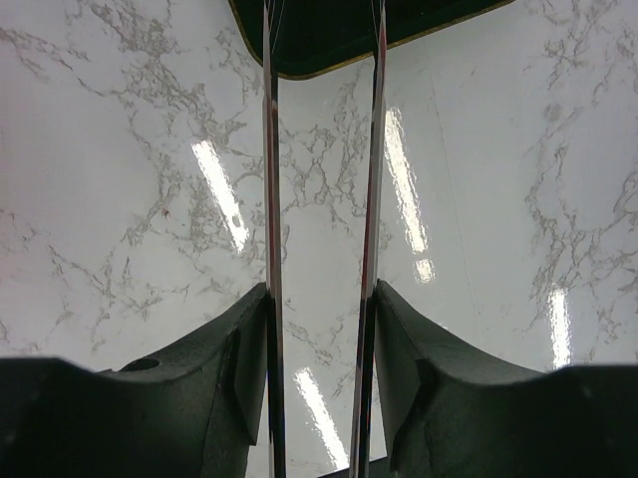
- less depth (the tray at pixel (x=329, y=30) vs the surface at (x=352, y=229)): the tray at pixel (x=329, y=30)
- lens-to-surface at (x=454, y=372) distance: 6.4 cm
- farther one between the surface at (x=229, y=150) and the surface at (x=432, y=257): the surface at (x=432, y=257)
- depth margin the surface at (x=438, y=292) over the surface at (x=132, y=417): 27.2 cm
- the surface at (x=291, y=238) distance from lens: 29.0 cm
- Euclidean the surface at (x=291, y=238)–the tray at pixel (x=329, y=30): 14.0 cm
